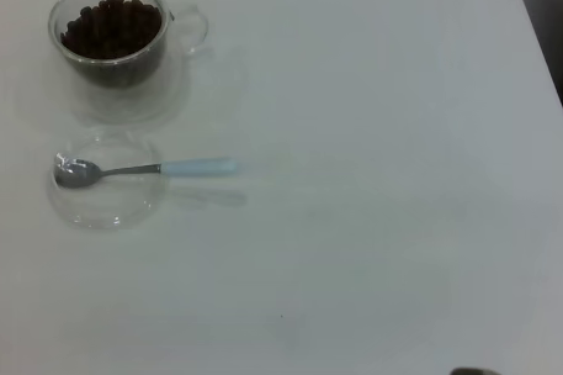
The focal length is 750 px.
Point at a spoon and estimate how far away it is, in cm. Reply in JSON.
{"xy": [74, 173], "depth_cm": 56.2}
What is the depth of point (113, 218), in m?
0.55
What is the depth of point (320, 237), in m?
0.54
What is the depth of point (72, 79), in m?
0.62
